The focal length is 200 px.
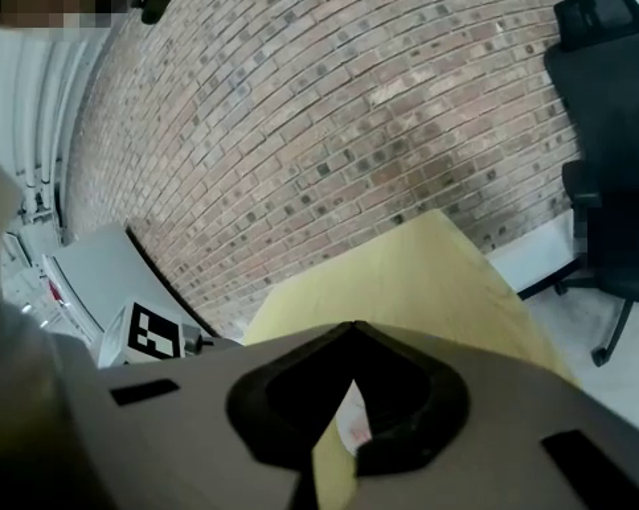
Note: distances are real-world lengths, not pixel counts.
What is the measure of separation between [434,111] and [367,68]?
0.263 m

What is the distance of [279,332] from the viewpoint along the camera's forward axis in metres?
0.465

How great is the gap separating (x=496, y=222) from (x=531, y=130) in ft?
1.263

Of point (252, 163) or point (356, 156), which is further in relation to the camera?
point (252, 163)

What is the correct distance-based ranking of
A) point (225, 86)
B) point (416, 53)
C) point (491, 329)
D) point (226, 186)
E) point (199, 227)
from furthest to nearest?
point (199, 227), point (226, 186), point (225, 86), point (416, 53), point (491, 329)

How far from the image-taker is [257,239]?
90.2 cm

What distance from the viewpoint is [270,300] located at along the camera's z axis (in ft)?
2.162

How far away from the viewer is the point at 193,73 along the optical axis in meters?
0.559

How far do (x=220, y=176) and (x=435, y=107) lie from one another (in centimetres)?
86.6

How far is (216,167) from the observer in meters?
0.760

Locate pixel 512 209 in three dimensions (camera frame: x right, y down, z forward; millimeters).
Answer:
(744, -152, 538)

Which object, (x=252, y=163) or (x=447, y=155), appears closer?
(x=447, y=155)

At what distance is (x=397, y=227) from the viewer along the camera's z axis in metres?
0.520

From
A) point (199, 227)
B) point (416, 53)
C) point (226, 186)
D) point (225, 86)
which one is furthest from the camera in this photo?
point (199, 227)

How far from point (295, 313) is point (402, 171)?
55.6 centimetres

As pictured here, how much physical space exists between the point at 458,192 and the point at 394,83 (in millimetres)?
438

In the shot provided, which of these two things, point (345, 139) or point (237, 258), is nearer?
point (345, 139)

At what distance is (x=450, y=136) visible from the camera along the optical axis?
0.487 metres

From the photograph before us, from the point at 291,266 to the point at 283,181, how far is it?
1.278 feet

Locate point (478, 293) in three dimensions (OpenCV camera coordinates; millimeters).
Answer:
(207, 60, 215)

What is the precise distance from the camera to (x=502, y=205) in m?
0.546

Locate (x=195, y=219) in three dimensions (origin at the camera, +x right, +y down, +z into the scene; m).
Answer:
(-0.630, -0.157, 0.939)

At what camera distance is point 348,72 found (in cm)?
46.4
